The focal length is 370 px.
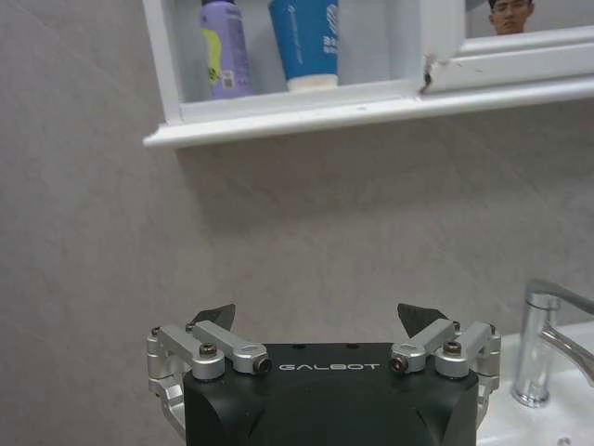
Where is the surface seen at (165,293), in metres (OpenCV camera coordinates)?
(-0.194, 0.095, 0.533)

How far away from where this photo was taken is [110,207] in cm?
49.9

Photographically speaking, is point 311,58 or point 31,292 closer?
point 311,58

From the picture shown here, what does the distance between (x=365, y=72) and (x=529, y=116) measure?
25.6cm

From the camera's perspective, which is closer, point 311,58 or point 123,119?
point 311,58

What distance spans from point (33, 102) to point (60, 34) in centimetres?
9.1

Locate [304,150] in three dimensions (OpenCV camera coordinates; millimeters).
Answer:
(9, -107, 507)

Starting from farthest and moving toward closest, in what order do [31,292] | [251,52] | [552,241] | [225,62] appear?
[552,241] → [31,292] → [251,52] → [225,62]

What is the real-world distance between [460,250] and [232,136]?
39.4 cm

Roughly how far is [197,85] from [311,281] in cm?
31.3

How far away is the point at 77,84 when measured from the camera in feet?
1.510

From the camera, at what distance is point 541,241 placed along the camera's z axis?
578mm

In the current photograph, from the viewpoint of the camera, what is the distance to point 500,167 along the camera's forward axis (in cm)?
54.2

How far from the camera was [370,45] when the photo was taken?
47.8 centimetres

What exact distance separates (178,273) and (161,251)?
0.040m

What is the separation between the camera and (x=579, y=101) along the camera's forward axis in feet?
1.745

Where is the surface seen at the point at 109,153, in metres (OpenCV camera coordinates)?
(-0.251, -0.099, 0.483)

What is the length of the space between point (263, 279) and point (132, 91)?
0.309m

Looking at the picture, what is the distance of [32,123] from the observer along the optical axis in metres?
0.465

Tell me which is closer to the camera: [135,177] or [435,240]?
[135,177]

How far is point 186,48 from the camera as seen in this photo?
0.456 meters

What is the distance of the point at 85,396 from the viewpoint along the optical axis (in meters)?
0.558

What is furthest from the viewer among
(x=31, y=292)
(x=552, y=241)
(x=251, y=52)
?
(x=552, y=241)
